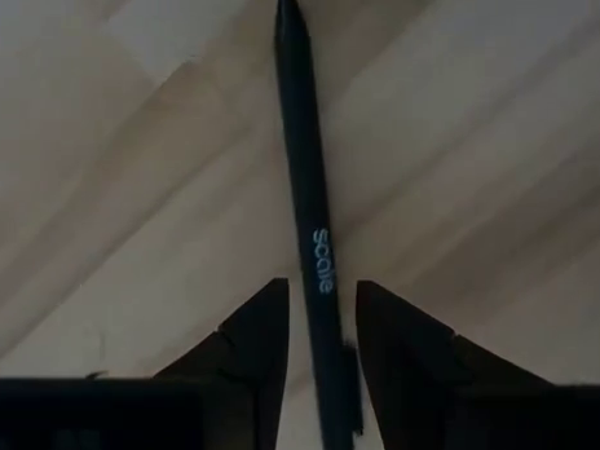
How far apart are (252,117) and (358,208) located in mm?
40

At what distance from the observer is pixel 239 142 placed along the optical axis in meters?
0.12

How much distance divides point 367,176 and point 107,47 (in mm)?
81

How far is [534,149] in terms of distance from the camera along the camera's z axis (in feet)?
0.39

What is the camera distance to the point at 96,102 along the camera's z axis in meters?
0.12

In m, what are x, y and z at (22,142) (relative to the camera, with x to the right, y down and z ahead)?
(-0.081, -0.024, 0.119)

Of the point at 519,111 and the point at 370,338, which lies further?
the point at 519,111

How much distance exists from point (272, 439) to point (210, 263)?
0.199ft

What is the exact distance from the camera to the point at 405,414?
0.07m

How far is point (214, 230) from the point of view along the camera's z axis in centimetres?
12.4

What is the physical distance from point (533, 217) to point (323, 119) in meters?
0.07

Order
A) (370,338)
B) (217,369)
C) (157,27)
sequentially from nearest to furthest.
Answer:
(217,369) < (370,338) < (157,27)

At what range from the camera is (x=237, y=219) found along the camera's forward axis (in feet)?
0.40

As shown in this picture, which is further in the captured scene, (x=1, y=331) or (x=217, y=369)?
(x=1, y=331)

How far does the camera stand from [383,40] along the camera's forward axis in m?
0.11

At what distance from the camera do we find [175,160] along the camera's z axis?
120mm

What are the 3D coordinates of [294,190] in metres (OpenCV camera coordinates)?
(-0.002, -0.010, 0.118)
